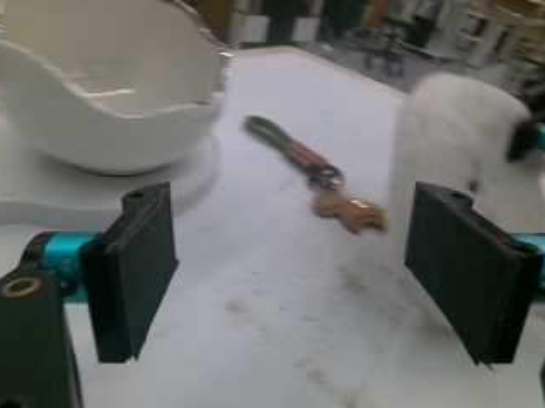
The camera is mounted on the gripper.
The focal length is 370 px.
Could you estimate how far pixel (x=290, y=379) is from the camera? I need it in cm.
About 16.7 cm
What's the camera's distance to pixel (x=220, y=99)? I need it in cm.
About 22.7 cm
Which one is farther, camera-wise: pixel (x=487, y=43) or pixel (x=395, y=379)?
Pixel (x=487, y=43)
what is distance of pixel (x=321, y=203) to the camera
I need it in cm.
About 27.9 cm
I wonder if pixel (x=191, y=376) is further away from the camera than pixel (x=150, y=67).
No
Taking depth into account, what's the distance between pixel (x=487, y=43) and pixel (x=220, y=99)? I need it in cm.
About 383.0 cm
